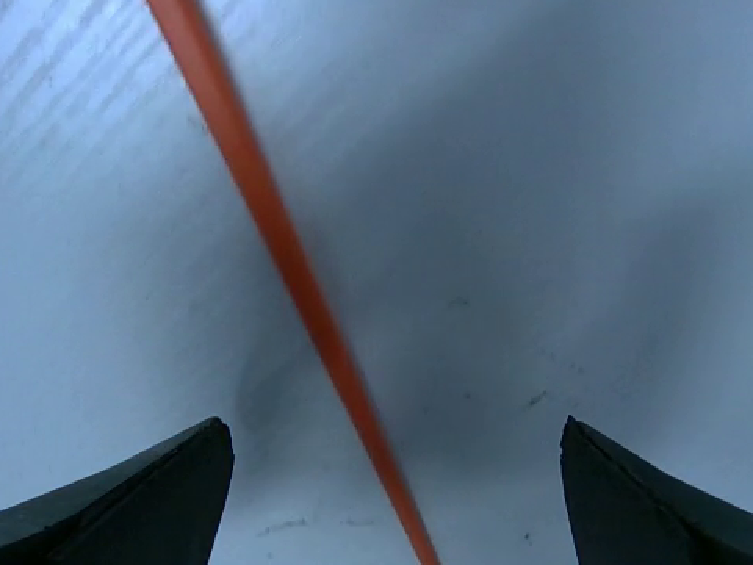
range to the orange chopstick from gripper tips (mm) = 98
